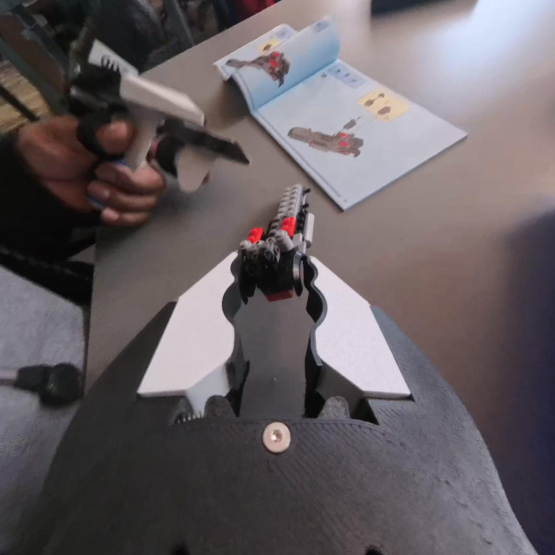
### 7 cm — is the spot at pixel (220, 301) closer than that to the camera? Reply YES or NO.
NO

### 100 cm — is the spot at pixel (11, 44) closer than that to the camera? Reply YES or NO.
NO

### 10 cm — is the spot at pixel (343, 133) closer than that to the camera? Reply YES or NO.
NO

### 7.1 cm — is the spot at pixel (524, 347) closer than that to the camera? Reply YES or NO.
NO

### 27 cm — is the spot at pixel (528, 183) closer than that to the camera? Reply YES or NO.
YES

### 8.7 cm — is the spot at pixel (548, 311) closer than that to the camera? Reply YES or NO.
NO

